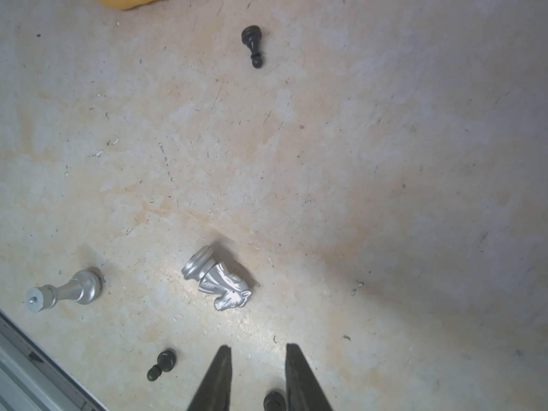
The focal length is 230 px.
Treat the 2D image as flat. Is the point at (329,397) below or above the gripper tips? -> below
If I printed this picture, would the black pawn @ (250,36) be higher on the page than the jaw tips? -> yes
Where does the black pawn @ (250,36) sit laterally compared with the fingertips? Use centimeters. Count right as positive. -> -0.8
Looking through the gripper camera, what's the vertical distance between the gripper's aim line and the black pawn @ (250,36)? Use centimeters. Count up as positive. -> +12.2
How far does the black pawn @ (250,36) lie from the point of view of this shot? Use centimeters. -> 17.1
